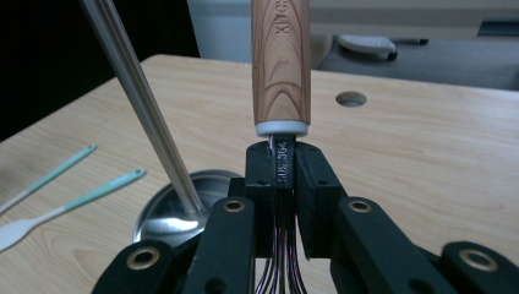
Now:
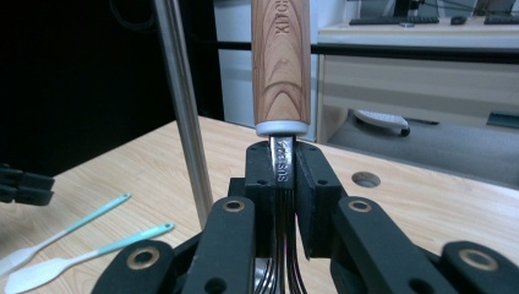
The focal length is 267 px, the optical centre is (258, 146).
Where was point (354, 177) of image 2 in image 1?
[338, 98]
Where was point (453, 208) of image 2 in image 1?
[445, 118]
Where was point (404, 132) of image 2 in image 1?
[391, 56]
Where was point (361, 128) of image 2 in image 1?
[347, 56]
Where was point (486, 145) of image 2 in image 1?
[475, 60]
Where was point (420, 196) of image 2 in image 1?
[409, 109]
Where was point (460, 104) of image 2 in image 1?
[451, 15]
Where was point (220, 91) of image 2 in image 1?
[193, 30]
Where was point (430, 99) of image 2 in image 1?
[419, 14]
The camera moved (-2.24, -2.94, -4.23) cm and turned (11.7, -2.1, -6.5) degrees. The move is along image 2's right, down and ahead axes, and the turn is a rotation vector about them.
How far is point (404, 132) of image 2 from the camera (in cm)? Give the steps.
Match in image 1: (391, 56)
Lens distortion: small
Without the rotation = (391, 56) rotated by (-11.7, 2.1, 6.5) degrees = (404, 128)
Parallax in y = 128 - 132 = -4 px, too small to triangulate
Depth ≈ 183.7 cm
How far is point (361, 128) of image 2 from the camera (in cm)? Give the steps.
Match in image 1: (347, 56)
Lens distortion: small
Without the rotation = (347, 56) rotated by (-11.7, 2.1, 6.5) degrees = (360, 123)
Parallax in y = 123 - 128 = -5 px, too small to triangulate
Depth ≈ 199.6 cm
